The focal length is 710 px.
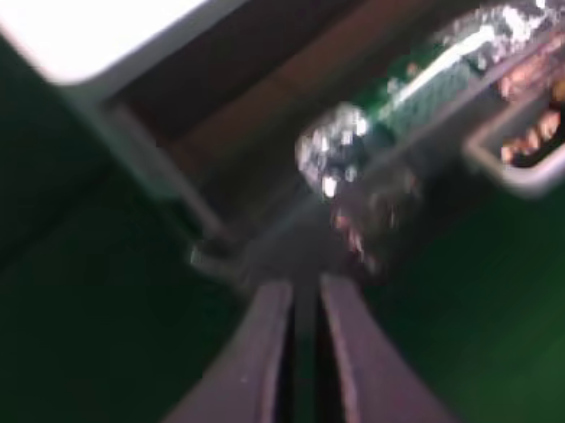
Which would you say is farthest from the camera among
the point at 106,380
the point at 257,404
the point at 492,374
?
the point at 106,380

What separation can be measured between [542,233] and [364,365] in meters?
0.484

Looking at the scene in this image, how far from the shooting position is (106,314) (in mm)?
603

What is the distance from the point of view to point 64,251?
64.7 cm

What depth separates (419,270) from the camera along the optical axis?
21.57 inches

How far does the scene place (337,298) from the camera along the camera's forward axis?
4.30 inches

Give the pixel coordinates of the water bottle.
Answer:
(440, 83)

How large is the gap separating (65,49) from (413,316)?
12.65 inches

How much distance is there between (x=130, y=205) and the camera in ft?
2.150

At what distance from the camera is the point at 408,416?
0.262 ft

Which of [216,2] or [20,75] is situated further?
[20,75]

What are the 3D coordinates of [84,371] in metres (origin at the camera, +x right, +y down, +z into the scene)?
(-0.156, 0.126, 0.582)

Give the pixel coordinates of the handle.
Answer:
(542, 168)

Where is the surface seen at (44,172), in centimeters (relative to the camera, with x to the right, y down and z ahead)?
(-21.8, -3.6, 65.5)

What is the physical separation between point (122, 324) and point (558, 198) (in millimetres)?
361

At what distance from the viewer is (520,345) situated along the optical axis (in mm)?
501

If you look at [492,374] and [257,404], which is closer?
[257,404]

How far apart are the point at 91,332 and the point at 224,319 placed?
0.373ft

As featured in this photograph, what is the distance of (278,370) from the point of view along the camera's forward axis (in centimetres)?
8.9
